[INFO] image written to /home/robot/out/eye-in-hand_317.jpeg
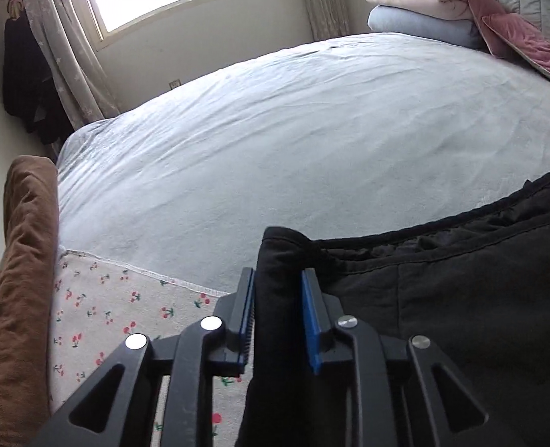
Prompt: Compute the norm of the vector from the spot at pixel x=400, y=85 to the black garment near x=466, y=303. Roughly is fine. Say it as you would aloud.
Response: Sixteen inches.

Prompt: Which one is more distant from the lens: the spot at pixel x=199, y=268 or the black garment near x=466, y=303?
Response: The spot at pixel x=199, y=268.

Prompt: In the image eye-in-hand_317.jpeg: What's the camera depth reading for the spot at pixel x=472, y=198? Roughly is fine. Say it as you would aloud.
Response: Seven inches.

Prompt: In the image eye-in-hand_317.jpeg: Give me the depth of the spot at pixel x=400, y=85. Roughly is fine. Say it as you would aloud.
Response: Fourteen inches.

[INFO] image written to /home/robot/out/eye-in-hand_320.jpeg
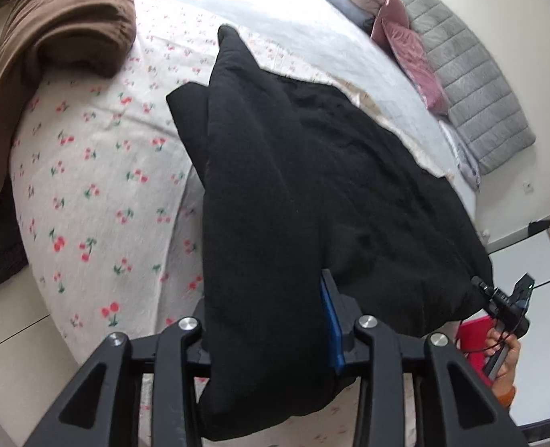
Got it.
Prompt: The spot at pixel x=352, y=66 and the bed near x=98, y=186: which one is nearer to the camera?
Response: The bed near x=98, y=186.

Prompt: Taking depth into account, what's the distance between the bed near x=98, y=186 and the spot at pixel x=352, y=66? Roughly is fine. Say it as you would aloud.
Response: Thirty inches.

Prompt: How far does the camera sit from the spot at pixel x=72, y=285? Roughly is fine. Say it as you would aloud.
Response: Five inches.

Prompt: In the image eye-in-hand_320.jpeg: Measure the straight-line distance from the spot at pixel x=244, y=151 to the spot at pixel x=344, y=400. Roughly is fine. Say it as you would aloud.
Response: Ten inches.

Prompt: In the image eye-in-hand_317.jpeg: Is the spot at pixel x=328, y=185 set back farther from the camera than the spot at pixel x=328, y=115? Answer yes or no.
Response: No.

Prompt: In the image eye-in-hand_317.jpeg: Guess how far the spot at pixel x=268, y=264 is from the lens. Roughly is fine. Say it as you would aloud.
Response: Four inches.

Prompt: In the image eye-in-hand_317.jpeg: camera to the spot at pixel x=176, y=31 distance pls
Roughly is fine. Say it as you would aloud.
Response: Forty-eight inches.

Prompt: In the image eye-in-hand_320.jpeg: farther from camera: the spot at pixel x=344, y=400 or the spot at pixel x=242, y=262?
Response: The spot at pixel x=344, y=400.

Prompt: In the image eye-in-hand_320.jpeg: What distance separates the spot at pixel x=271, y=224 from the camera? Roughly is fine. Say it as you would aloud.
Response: Five inches.

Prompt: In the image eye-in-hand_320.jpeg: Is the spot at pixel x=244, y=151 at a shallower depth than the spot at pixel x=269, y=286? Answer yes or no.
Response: No.

